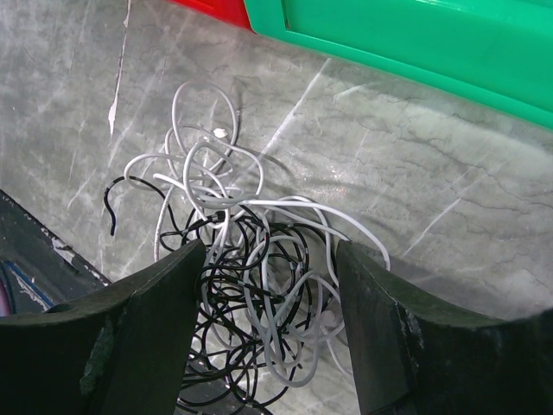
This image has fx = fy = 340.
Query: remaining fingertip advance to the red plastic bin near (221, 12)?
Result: roughly 5.6 cm
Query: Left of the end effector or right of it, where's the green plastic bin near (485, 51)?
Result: right
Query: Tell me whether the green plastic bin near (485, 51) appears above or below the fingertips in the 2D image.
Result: above
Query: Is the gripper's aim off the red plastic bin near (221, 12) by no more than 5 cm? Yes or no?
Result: no
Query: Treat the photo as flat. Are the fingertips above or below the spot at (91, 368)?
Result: above
